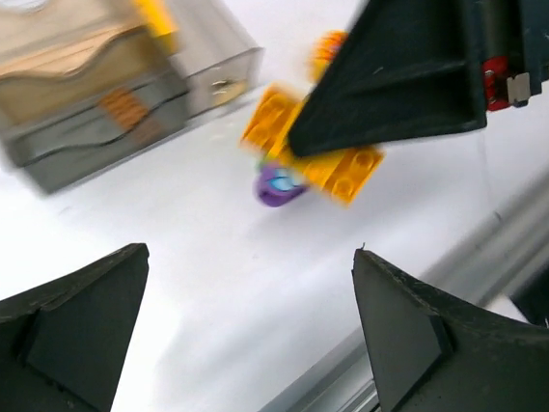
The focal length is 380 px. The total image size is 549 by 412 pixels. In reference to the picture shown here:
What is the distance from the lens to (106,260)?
0.123 meters

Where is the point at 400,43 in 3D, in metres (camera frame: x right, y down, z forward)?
(0.046, -0.060, 0.141)

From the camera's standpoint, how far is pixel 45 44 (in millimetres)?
383

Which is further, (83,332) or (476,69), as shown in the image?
(476,69)

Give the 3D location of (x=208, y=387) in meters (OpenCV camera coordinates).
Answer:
(-0.054, 0.150, 0.307)

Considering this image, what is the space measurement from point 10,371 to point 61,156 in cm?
26.7

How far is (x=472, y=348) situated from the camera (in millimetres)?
65

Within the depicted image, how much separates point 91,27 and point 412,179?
0.387 m

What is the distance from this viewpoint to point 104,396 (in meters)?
0.110

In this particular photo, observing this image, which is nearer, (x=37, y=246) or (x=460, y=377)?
(x=460, y=377)

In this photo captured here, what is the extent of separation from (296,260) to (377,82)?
23.9 centimetres

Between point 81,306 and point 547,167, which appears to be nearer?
point 81,306

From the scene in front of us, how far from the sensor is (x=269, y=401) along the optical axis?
0.313 metres

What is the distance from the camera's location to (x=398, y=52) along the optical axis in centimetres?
14.2

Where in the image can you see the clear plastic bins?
(80, 148)

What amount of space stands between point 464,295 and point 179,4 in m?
0.461

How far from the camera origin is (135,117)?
14.52 inches

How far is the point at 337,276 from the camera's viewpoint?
367mm
